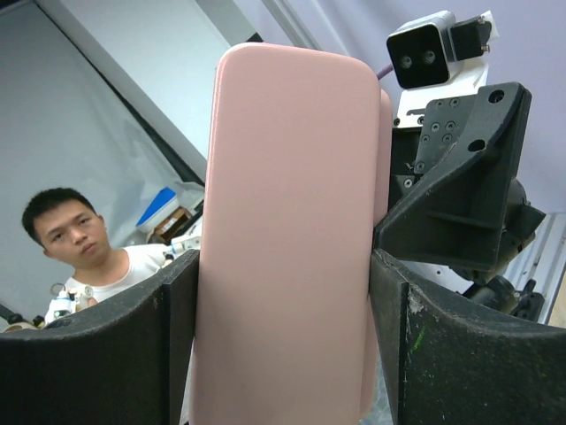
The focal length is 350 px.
Which is the far one, the case located at column 283, row 248 or the point at column 121, row 346?
[1] the case located at column 283, row 248
[2] the point at column 121, row 346

[1] the case located at column 283, row 248

Using depth, how far is the point at column 296, row 392 from the point at column 18, row 128?
[1] 183.8 cm
[2] 118.4 cm
[3] 285.3 cm
[4] 443.0 cm

[3] 285.3 cm

How far do you reckon the case located at column 283, row 248 is from the point at column 516, row 408?
[1] 7.7 cm
[2] 3.5 cm

[1] 7.7 cm

Determine whether the point at column 12, row 193 is positioned farther from the camera than the point at column 320, row 286.
[1] Yes
[2] No

[1] Yes

From this vantage point, how far off is the point at column 18, row 128?
[1] 159.1 cm
[2] 225.5 cm

[2] 225.5 cm

How much more remote from the camera is the point at column 296, row 392 than the point at column 516, row 408?
[1] 28.5 cm
[2] 6.8 cm
[3] 14.0 cm

[2] 6.8 cm

At what distance from the camera does the point at column 393, row 404 appear?
[1] 19.8 cm
[2] 11.2 cm
[3] 35.1 cm

[2] 11.2 cm

